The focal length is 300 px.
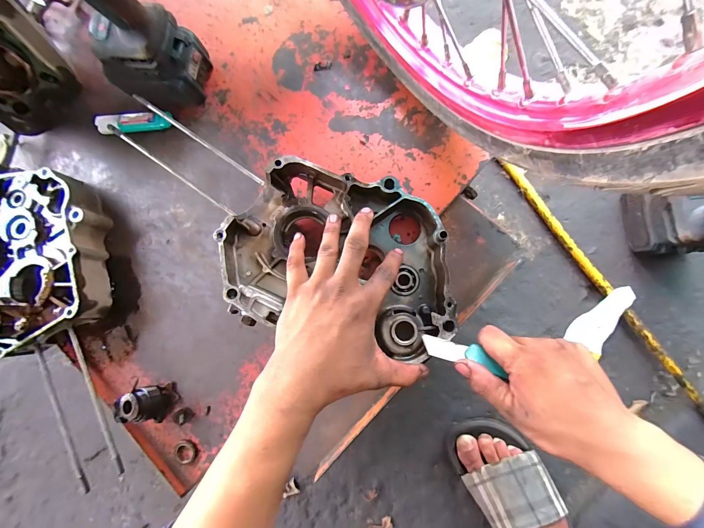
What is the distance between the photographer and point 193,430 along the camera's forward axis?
0.364m

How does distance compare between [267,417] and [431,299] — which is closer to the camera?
[267,417]

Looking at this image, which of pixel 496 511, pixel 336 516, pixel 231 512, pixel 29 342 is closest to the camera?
pixel 231 512

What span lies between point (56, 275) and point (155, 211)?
0.427 feet

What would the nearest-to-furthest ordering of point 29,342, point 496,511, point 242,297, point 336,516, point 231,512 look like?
1. point 231,512
2. point 242,297
3. point 29,342
4. point 496,511
5. point 336,516

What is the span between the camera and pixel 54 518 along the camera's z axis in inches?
21.94

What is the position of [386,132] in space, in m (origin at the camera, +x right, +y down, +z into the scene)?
(0.042, -0.159, 0.360)

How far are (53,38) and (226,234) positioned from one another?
0.481m

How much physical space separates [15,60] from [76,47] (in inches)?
6.64

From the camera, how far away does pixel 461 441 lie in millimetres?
444

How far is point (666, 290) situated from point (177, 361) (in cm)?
69.7

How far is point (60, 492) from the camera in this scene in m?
0.558

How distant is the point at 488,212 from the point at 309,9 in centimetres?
38.9

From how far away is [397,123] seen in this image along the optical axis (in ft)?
1.181

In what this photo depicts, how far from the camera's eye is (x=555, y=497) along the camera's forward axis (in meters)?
0.392

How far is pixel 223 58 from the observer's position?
40.0 centimetres

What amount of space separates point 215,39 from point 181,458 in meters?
0.543

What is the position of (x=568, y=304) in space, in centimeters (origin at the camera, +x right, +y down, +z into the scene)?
(33.5, 6.2, 45.9)

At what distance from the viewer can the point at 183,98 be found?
0.377 metres

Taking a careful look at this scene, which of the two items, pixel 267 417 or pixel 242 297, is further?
pixel 242 297

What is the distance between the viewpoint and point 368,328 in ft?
0.828

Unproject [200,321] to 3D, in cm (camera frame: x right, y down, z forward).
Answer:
(-19.0, 7.2, 37.2)

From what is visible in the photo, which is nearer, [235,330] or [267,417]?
[267,417]
